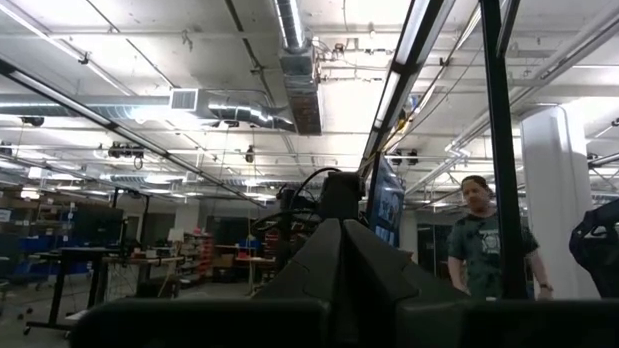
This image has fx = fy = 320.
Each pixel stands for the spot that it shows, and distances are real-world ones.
Give me the direct distance from the point at (175, 176) to the point at (164, 160).

0.30 meters

How far is the point at (183, 75) from me, looking through this camera?

3.31 meters

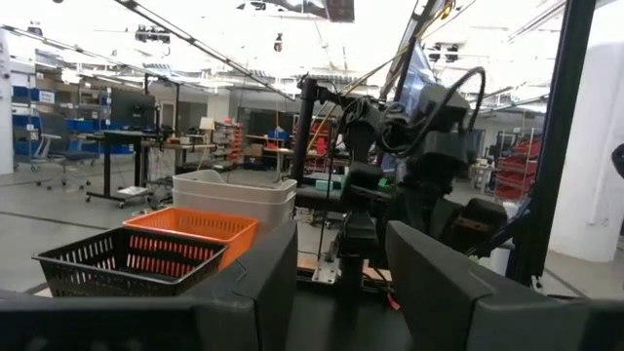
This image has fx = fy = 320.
Give me the direct distance from the point at (449, 161) to the point at (63, 92).

5.87 meters

How far is the point at (63, 92) from me, looking through this camera?

4.61 meters

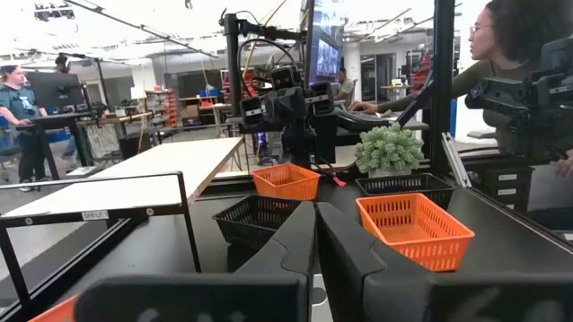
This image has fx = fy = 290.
Give me the direct distance from the point at (341, 264) to the point at (0, 147).

4.56 meters

How far is the point at (341, 264) from me, looking through this camera?

0.07 meters

